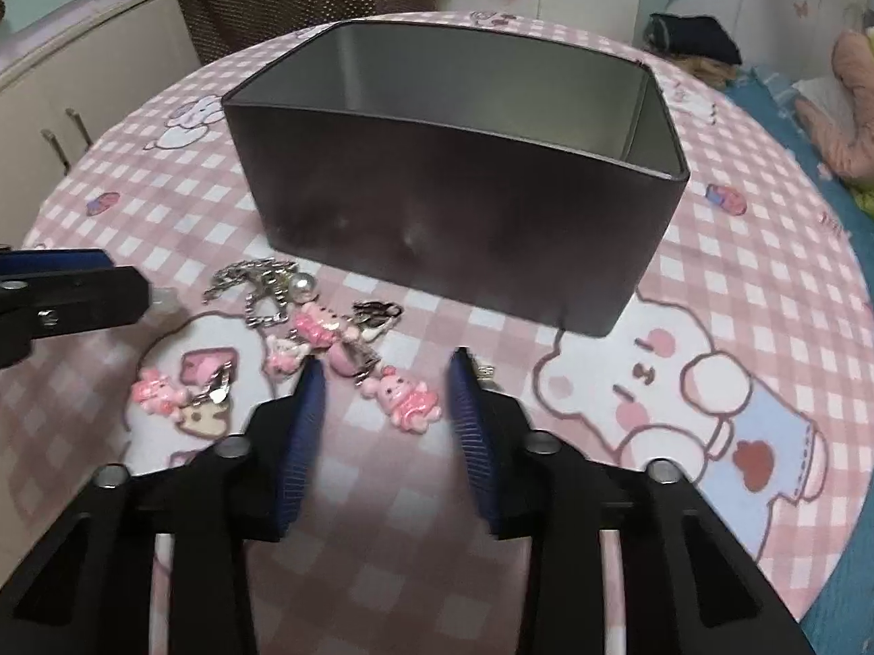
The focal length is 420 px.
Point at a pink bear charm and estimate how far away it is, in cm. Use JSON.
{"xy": [411, 405], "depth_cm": 12.0}
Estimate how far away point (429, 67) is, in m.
0.181
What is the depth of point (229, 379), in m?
0.133
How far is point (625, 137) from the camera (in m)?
0.157
